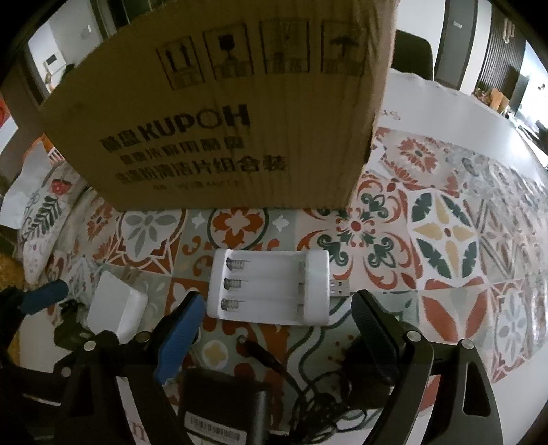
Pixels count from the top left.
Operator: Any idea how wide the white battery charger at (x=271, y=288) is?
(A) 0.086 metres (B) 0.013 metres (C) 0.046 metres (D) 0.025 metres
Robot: C
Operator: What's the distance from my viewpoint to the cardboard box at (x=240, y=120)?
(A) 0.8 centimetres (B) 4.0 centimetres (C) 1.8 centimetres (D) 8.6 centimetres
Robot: D
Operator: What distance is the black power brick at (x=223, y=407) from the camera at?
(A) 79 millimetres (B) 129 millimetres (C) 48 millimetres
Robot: A
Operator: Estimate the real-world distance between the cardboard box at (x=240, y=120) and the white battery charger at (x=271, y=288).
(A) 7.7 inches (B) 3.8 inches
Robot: B
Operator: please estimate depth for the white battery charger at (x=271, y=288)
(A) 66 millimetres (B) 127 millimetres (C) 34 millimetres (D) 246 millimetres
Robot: B
